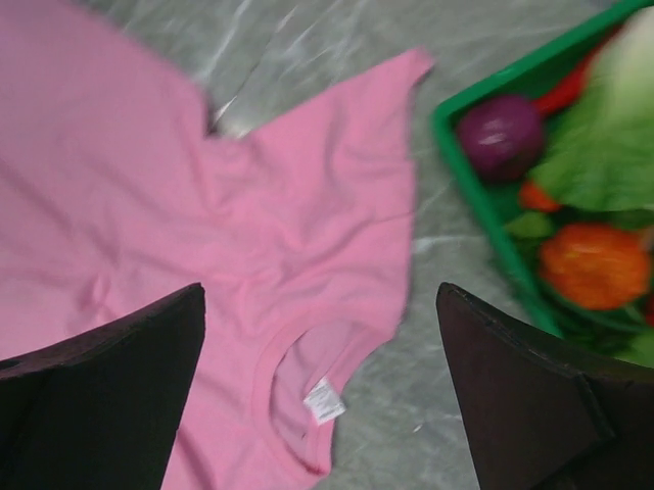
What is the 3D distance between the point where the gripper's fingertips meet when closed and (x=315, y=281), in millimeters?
243

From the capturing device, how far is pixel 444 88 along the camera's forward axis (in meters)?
0.380

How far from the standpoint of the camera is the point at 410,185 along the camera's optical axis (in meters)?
0.380

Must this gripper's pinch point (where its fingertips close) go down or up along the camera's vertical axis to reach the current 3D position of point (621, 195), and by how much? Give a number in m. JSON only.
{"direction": "up", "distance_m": 0.053}

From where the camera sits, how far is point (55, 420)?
70 millimetres

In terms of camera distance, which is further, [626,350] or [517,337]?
[626,350]

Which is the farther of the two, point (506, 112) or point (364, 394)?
point (364, 394)

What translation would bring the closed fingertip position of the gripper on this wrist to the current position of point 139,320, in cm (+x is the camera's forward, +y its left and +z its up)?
(-4.4, 4.6, -0.2)

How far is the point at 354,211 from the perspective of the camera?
1.266 feet

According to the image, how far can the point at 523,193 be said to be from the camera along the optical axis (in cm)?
36.1

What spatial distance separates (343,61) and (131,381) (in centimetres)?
35.4

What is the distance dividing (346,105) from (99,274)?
0.291m

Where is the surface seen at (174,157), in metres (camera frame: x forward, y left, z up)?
(0.384, 0.154, 0.082)

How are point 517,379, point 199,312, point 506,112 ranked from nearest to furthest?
point 517,379 → point 199,312 → point 506,112

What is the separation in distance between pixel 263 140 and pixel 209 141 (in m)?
0.050

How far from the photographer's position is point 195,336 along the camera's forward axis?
0.138m

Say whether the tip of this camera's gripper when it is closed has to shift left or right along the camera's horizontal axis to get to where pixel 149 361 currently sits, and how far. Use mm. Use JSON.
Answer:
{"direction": "left", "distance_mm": 43}

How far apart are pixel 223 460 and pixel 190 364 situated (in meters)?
0.330

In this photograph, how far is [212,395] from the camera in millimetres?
398

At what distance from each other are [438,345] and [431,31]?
11.92 inches

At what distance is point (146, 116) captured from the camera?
1.252 ft

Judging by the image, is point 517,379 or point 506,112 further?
point 506,112

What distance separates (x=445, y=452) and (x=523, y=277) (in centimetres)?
20.4

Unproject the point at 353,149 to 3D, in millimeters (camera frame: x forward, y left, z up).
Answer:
(382, -17, 89)

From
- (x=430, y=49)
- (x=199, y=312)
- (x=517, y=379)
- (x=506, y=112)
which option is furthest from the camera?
(x=430, y=49)

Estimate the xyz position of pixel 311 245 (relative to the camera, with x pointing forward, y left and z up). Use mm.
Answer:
(390, 23, -3)

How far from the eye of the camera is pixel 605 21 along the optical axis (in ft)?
1.031
